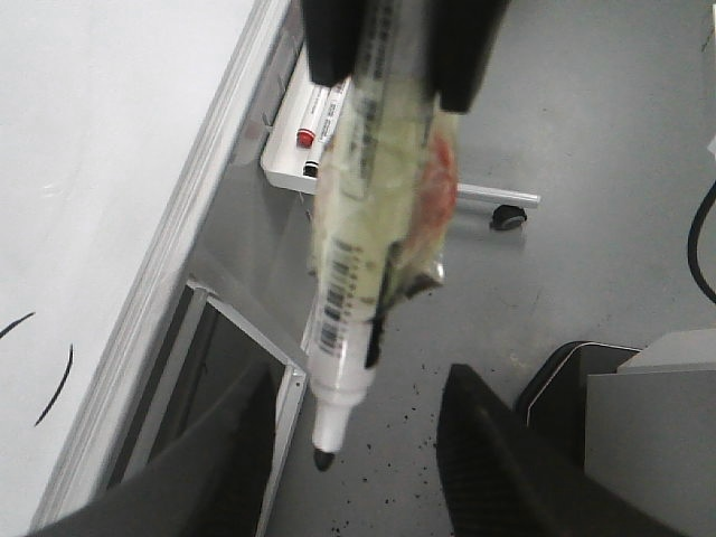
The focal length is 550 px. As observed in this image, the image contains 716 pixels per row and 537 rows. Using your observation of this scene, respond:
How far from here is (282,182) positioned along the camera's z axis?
45.2cm

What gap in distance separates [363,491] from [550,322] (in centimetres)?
46.5

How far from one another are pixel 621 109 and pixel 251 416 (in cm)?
133.9

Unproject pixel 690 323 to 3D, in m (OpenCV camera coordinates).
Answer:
(0.614, 0.143, 1.030)

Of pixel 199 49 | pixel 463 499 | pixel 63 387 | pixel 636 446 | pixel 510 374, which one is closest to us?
pixel 463 499

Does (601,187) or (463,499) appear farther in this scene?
(601,187)

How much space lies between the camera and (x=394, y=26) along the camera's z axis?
86 millimetres

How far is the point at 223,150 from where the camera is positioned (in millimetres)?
291

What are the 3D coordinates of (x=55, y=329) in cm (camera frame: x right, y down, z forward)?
(-12.6, 3.5, 23.2)

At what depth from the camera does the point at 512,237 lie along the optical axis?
1.14 m

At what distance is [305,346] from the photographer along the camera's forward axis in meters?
0.65

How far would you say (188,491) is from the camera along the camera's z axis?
6.8 centimetres

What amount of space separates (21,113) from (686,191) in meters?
1.22

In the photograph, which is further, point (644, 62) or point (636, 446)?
point (644, 62)

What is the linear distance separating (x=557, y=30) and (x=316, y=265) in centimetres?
142.7

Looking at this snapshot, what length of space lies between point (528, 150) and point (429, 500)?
0.74 metres

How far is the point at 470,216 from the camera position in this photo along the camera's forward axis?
116.6 cm

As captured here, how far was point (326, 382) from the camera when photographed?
0.11m

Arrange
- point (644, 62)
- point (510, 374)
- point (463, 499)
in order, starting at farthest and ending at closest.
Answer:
point (644, 62) → point (510, 374) → point (463, 499)

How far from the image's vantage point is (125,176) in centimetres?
25.8

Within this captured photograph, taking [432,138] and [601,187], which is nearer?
[432,138]

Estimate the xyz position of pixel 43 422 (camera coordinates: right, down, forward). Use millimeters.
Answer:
(-128, 71, 226)

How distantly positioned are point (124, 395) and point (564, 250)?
101.4cm
